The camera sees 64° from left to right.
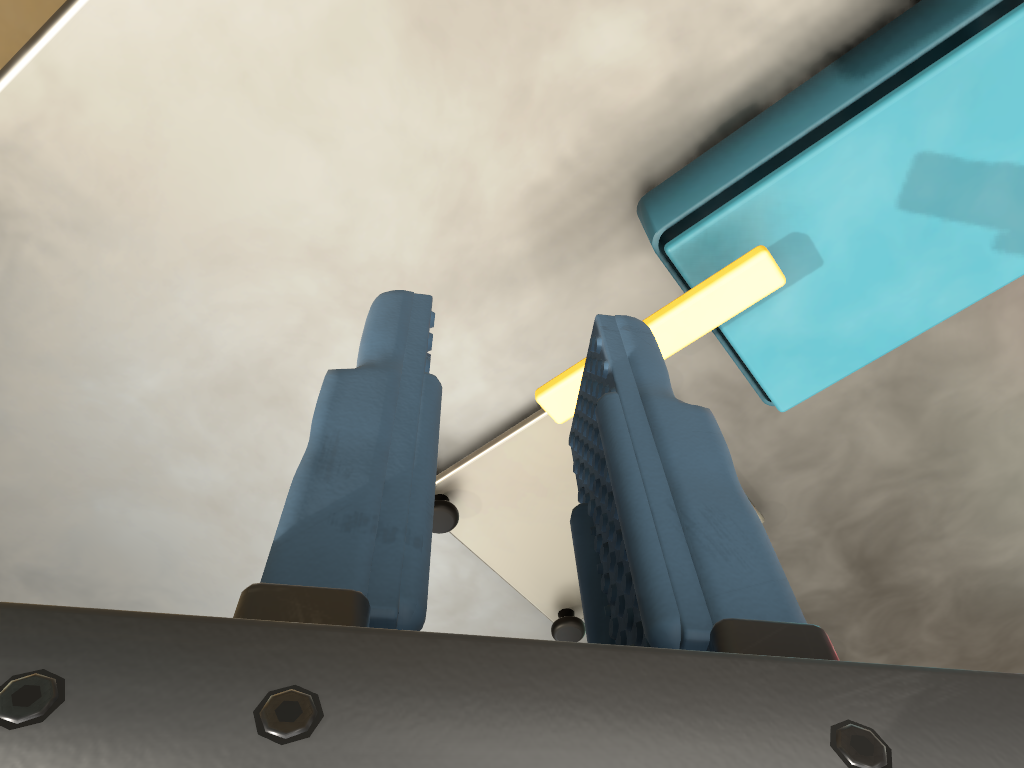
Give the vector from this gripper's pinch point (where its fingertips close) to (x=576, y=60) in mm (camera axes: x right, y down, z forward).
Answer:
(34, -160, 256)

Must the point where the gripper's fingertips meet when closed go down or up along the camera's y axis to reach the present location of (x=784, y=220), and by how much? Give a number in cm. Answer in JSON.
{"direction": "up", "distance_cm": 7.7}

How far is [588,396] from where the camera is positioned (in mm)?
146

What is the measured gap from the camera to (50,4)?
3.545 feet

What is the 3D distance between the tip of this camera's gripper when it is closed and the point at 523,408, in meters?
0.375

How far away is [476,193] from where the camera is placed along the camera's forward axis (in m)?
0.445

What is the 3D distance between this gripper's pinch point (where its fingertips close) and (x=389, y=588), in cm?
7.5

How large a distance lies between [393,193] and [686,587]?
1.260ft

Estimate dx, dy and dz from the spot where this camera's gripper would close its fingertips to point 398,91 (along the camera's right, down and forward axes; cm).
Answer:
(-5.6, -14.5, 26.0)

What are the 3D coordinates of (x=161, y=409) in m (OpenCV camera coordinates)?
(-0.221, 0.016, 0.513)

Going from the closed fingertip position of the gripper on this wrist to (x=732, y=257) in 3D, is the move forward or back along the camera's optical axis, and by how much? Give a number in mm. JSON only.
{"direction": "forward", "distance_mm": 252}

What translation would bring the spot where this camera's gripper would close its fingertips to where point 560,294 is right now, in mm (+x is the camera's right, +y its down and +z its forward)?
(30, -50, 330)

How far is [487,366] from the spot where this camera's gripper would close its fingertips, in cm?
35.5

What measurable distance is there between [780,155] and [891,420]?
0.709 feet

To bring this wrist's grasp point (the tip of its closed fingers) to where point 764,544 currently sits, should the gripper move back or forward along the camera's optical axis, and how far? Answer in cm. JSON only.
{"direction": "back", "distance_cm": 5.6}

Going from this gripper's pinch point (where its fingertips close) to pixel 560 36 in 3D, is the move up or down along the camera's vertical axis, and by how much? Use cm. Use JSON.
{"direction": "up", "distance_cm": 16.9}

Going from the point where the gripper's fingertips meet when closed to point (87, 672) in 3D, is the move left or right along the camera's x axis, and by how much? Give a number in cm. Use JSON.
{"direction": "left", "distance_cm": 2.9}

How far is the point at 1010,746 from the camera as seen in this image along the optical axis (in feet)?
0.213

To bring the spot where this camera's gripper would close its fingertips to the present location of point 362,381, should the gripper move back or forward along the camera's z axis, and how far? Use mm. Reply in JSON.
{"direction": "back", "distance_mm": 39}

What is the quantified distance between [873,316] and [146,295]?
0.403 metres
